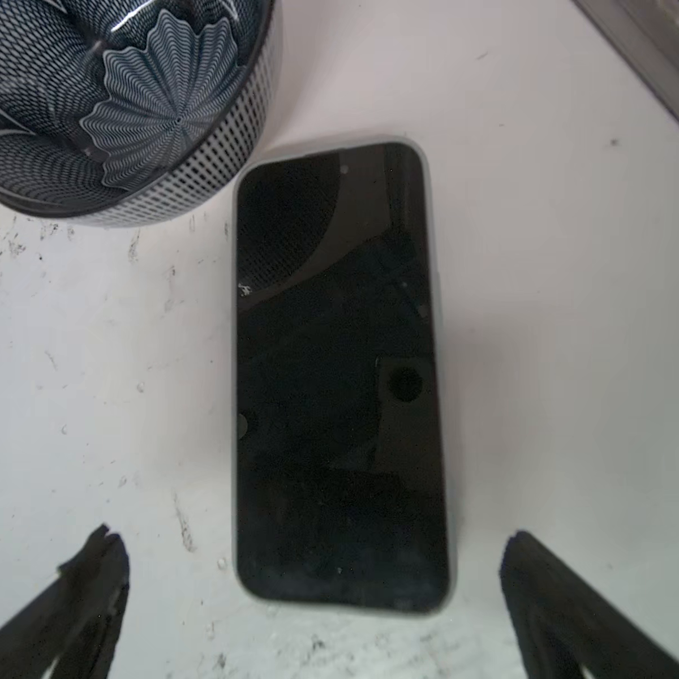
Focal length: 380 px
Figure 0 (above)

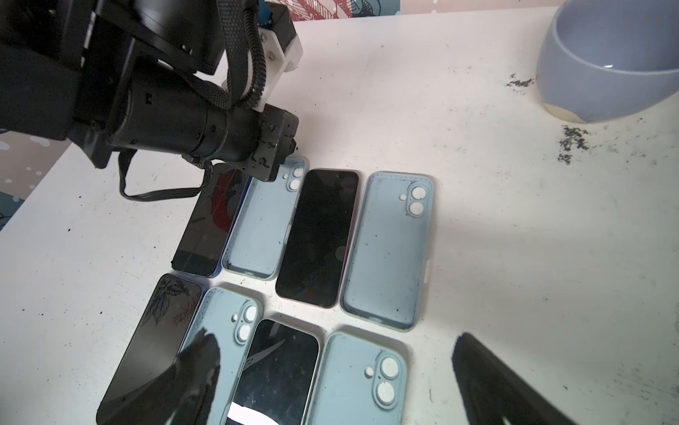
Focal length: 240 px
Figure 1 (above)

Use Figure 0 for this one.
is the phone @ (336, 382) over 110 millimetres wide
no
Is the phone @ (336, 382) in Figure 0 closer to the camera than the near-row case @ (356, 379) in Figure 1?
yes
